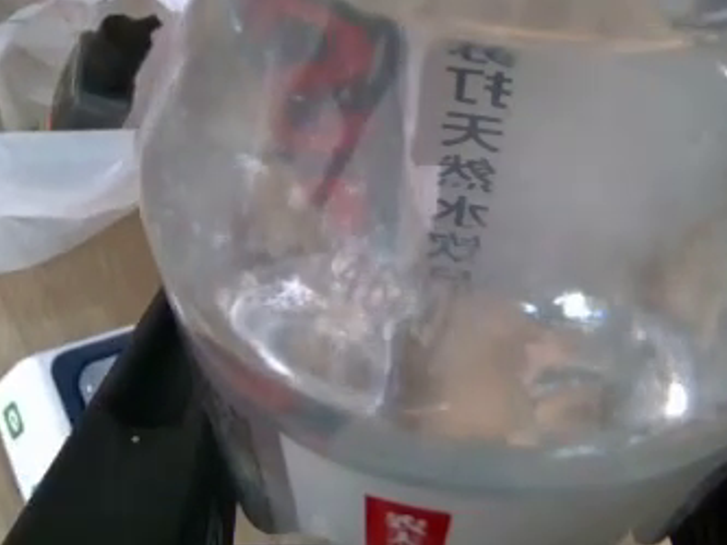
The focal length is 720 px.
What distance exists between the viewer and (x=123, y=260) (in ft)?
1.507

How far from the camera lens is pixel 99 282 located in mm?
442

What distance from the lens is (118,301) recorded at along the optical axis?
444 mm

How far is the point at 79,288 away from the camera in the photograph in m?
0.433
